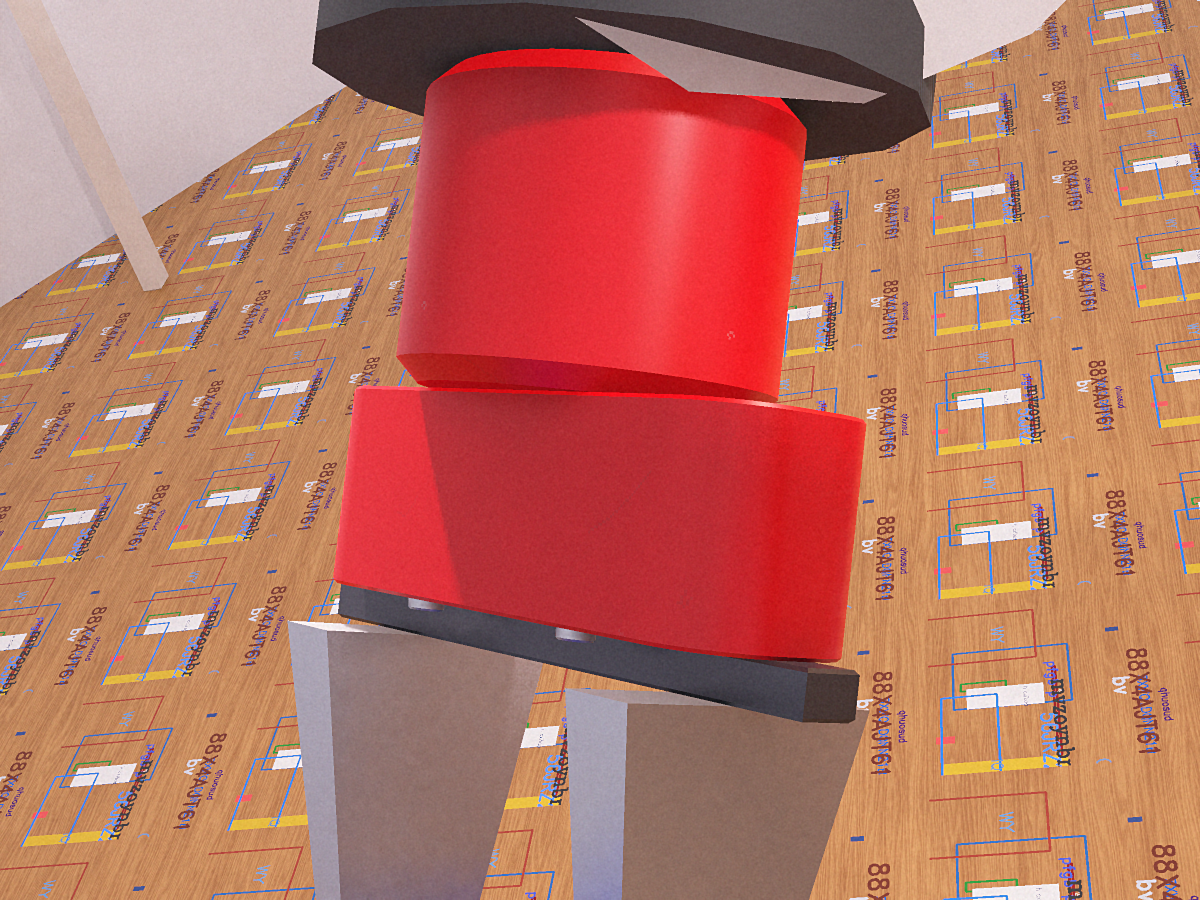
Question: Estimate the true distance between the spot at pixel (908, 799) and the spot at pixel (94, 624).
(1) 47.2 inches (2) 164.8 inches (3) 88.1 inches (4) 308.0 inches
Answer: 1

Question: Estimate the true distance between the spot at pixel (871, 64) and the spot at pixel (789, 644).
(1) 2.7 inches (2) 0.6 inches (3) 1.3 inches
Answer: 1

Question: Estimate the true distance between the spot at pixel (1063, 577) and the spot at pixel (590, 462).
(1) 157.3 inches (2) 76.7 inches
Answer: 2

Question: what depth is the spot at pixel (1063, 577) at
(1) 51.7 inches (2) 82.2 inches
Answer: 2

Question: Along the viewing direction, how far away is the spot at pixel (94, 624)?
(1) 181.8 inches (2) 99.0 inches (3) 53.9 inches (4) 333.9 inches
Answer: 2

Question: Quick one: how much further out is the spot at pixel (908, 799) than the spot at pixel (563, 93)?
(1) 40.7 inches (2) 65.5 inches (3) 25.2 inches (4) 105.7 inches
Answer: 2

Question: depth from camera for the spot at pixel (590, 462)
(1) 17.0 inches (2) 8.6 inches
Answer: 2

